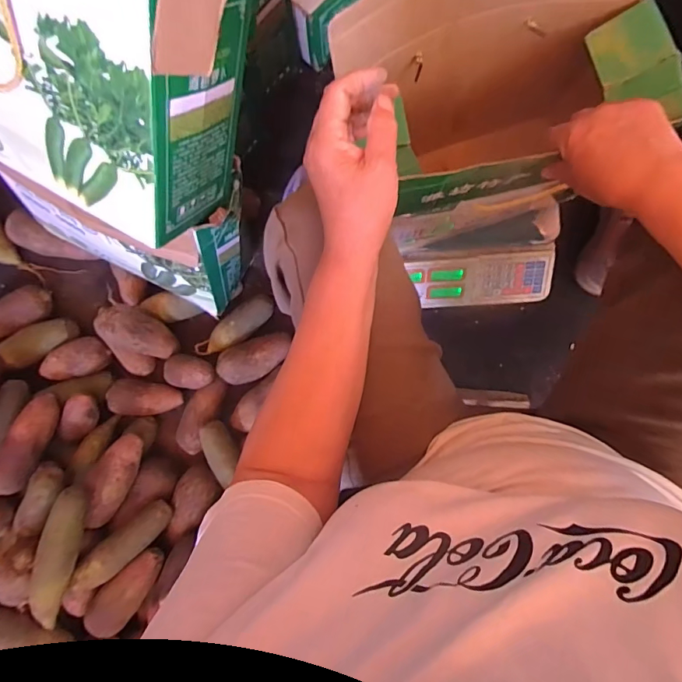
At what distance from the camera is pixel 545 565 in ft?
0.788

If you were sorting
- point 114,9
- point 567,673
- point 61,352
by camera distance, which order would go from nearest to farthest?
point 567,673 < point 114,9 < point 61,352

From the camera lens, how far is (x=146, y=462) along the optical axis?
2.465 ft

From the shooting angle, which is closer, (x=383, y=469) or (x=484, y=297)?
(x=383, y=469)

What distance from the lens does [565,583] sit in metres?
0.224

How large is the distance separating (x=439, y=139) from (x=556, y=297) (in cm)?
33.7

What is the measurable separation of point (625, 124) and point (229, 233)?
44.6 cm

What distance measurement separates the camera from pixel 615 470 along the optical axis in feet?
1.160

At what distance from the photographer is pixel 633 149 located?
0.337m

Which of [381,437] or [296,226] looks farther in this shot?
[381,437]

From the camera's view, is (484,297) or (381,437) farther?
(484,297)

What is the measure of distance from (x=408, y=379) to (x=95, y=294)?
0.659m

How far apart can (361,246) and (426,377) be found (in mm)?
178

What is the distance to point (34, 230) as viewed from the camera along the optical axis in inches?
30.30

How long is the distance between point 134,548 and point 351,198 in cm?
65.6

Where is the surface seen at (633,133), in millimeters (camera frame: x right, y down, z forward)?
(226, -160, 343)

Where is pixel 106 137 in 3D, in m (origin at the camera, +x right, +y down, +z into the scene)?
(-0.215, -0.186, 0.405)

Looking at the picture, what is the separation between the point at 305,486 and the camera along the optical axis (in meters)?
0.362

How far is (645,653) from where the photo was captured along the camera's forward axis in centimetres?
18.7

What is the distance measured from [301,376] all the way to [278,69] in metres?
0.674

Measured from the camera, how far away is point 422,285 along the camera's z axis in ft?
2.531

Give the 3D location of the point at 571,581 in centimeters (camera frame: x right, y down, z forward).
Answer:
(11.7, 12.2, 22.4)

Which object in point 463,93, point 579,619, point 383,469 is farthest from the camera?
point 463,93
